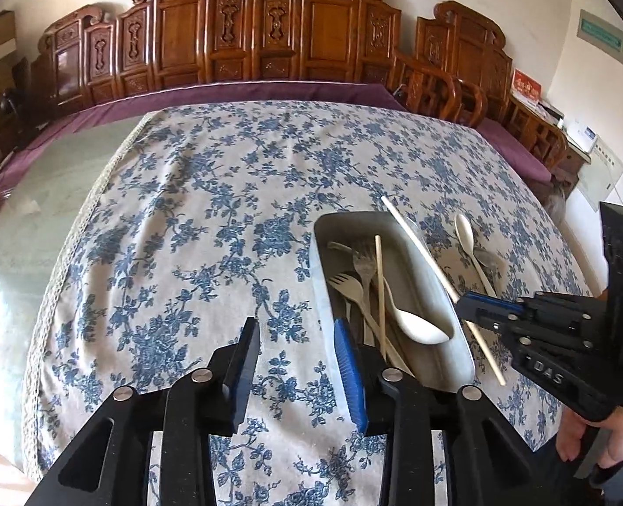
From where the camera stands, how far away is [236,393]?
2.97 inches

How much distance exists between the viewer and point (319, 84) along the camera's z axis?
40.75 inches

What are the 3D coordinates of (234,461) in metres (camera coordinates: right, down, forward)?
(-0.063, 0.179, 0.172)

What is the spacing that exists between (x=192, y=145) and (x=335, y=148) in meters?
0.271

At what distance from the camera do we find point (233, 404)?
7.2 cm

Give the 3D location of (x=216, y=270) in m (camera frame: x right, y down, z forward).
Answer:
(-0.106, 0.019, 0.288)

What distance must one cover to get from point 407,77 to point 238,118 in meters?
0.897

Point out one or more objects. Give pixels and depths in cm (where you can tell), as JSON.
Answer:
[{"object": "blue-flowered cloth", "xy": [193, 244], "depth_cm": 30.6}, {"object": "chopstick", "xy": [380, 284], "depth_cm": 26.7}, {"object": "glass-topped table", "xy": [36, 204]}, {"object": "grey metal tray", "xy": [315, 258], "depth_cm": 25.6}, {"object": "white spoon", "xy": [418, 331], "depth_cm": 22.7}]

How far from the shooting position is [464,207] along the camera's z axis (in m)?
0.418

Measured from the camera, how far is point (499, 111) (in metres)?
1.195

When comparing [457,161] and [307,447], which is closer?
[307,447]

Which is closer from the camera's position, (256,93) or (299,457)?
(299,457)

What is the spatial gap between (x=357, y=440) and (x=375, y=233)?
22.5cm

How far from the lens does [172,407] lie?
0.060 meters

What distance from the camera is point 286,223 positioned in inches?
13.49

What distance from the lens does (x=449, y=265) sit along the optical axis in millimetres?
332

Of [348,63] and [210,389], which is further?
[348,63]

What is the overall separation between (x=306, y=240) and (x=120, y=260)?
24.2cm
